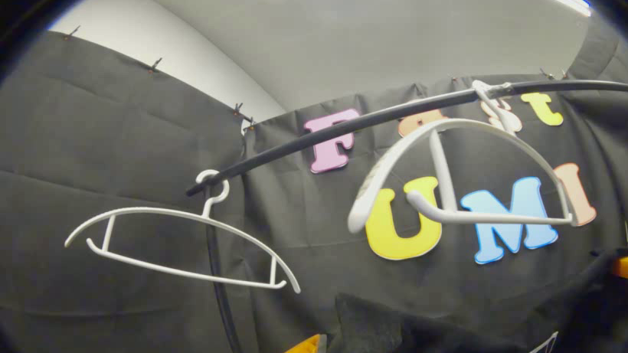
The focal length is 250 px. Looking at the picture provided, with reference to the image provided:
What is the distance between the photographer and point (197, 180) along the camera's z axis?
0.40m

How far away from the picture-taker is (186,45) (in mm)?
1497

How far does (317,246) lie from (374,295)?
318mm

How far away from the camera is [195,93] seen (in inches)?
45.87

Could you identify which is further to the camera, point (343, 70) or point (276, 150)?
point (343, 70)

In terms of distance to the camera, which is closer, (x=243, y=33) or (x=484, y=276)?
(x=484, y=276)

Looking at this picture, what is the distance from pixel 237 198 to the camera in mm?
1150

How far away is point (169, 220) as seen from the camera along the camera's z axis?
2.468 feet

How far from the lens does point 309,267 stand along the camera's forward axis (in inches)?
35.70

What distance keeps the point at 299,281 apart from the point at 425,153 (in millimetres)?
788

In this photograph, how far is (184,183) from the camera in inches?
35.03

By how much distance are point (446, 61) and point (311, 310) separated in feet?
9.35

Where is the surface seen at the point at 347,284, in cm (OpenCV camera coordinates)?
(12.0, 44.8, 81.2)

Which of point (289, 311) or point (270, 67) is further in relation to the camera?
point (270, 67)

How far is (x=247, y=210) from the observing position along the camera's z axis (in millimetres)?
1156

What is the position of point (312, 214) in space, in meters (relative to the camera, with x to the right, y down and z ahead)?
(-0.009, 0.185, 1.036)

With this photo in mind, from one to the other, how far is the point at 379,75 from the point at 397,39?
0.57 metres

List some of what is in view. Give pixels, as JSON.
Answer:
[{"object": "black garment", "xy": [453, 344]}, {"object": "white hanger", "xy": [461, 176]}]
